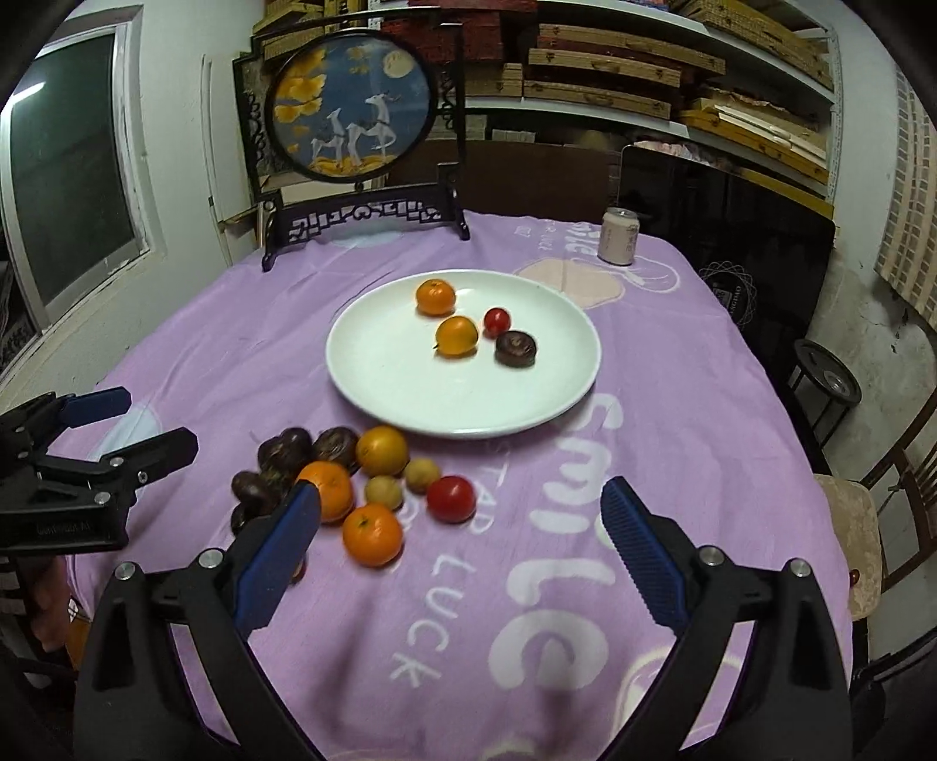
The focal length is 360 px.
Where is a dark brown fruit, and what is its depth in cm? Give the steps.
Position in the image: (516, 349)
Opposite edges: (495, 349), (536, 349)
Span in the image = 536 - 495 = 41 px
Actual span: about 3.8 cm
Depth = focal length * actual span / span in the image = 360 * 3.8 / 41 = 33.4 cm
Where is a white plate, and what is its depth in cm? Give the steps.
Position in the image: (381, 375)
Opposite edges: (325, 354), (601, 354)
Span in the image = 601 - 325 = 276 px
Actual span: about 24.9 cm
Depth = focal length * actual span / span in the image = 360 * 24.9 / 276 = 32.5 cm
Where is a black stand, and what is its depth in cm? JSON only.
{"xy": [352, 106], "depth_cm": 46.7}
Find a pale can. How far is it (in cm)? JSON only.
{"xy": [618, 236], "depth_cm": 51.7}
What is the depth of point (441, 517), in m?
0.216
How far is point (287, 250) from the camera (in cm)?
62.8
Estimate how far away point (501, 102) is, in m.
0.984
